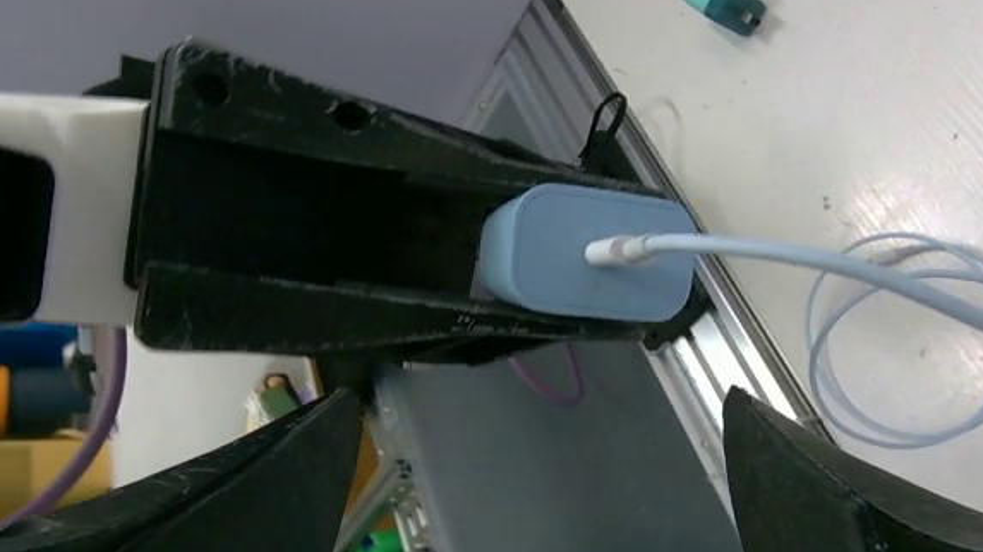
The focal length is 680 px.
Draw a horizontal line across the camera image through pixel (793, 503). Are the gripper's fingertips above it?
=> Yes.
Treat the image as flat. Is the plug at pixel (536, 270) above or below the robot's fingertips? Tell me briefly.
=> The plug at pixel (536, 270) appears above the robot's fingertips in the image.
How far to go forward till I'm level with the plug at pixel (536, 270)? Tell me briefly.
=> Around 1.9 cm forward.
